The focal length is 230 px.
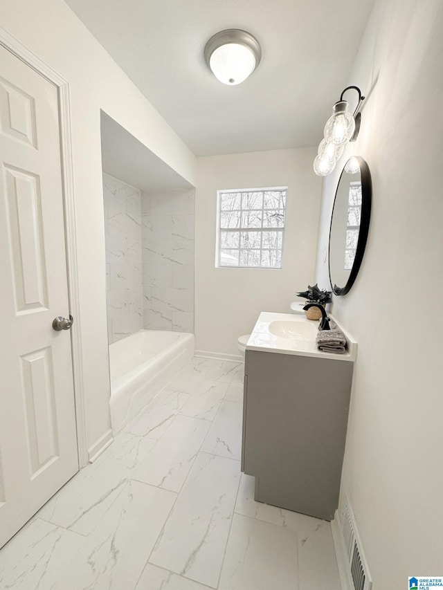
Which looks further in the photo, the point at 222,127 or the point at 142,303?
the point at 142,303

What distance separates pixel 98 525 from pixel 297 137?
3.30 m

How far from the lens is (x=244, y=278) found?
2.90 meters

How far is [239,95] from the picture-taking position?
1802 millimetres

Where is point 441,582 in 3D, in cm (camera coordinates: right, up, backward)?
(45, -58, -47)

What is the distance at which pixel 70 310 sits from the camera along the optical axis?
1.30m

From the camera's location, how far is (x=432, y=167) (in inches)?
23.0

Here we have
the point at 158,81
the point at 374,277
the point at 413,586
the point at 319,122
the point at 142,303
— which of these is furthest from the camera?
the point at 142,303

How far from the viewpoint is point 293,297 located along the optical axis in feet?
9.17

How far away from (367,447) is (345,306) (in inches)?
28.7

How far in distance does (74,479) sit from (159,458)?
49 cm

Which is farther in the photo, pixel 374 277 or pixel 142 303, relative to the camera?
pixel 142 303

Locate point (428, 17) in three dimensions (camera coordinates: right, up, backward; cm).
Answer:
(57, 76, -63)

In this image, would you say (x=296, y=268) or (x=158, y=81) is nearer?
(x=158, y=81)

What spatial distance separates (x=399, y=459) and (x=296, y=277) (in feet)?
7.38

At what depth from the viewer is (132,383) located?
191 cm

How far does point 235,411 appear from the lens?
6.67 feet

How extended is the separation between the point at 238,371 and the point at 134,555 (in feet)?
6.27

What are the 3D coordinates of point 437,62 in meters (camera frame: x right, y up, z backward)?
(0.54, 0.58, -0.58)

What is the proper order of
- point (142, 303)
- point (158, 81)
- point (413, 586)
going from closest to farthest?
point (413, 586) < point (158, 81) < point (142, 303)

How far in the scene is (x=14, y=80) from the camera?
3.18 ft

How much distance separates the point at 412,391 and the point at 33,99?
1821 millimetres

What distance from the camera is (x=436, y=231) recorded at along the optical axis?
56 cm
